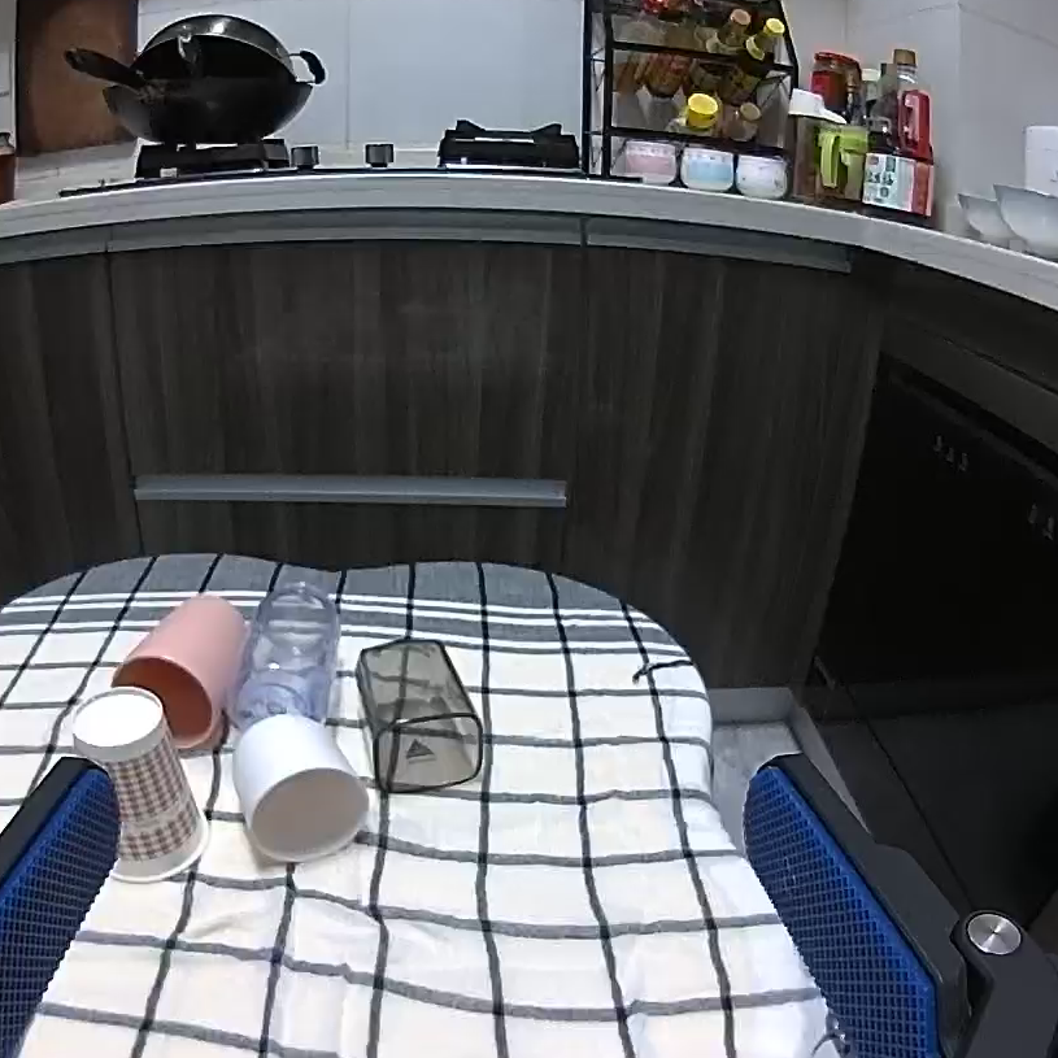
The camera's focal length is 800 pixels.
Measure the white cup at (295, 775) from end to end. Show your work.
Physical span ≈ 8.5 cm
Edges: (275, 715), (322, 856)
Span in the image = sqrt((322 - 275)^2 + (856 - 715)^2) = 149 px
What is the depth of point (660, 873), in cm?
41.2
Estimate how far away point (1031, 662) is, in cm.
59.8
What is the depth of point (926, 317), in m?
0.782
